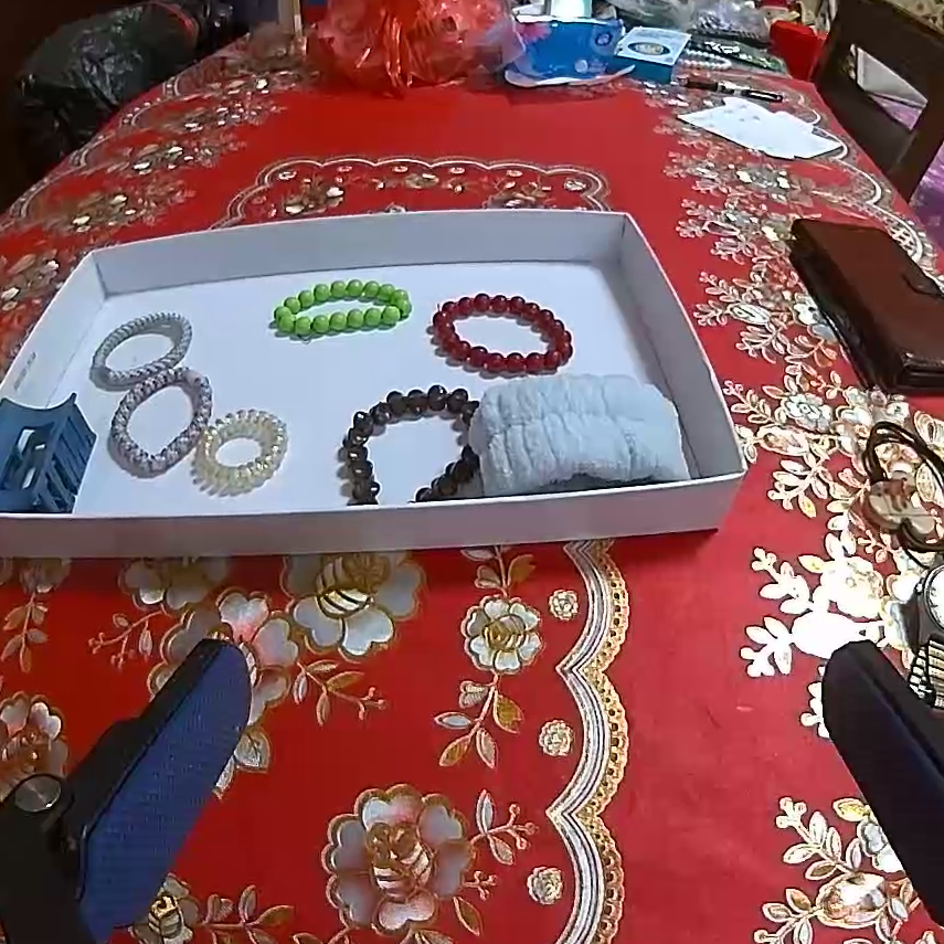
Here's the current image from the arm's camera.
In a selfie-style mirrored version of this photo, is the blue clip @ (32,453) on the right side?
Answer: Yes.
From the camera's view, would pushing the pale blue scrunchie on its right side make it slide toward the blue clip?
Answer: Yes.
